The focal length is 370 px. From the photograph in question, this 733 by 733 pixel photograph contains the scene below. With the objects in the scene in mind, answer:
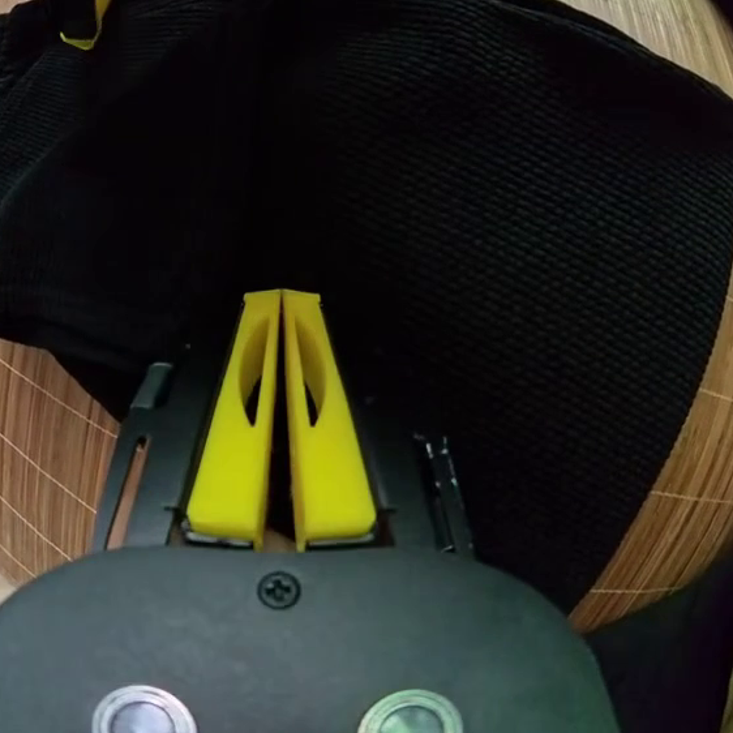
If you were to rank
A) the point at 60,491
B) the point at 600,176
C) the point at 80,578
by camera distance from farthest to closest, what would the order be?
the point at 60,491, the point at 600,176, the point at 80,578

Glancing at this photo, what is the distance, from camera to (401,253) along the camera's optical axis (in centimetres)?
13.0

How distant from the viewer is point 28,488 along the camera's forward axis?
0.236 m

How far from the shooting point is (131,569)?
4.6cm

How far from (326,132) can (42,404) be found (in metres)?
0.300

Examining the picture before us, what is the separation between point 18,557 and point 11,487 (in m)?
0.091

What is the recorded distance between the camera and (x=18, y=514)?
0.791 feet

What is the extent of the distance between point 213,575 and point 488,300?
116 mm

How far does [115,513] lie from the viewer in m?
0.060

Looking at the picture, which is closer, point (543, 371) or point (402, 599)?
point (402, 599)

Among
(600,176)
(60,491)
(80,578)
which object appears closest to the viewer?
(80,578)

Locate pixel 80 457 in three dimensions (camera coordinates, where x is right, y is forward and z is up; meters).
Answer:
(-0.214, 0.226, -0.081)

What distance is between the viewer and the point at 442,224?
4.95 inches

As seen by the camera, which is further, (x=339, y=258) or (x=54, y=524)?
(x=54, y=524)

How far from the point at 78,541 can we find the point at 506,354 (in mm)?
344

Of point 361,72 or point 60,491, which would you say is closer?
point 361,72

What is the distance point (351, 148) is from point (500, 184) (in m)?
0.058

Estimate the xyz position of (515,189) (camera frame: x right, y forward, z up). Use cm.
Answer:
(5.7, 12.1, 6.1)

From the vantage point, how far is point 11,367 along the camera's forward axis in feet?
0.745

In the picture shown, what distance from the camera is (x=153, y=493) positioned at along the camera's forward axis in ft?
0.204

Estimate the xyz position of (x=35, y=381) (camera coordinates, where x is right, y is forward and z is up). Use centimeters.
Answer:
(-26.9, 22.5, -2.5)

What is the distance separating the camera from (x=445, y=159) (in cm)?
12.2

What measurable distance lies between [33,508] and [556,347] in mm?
409
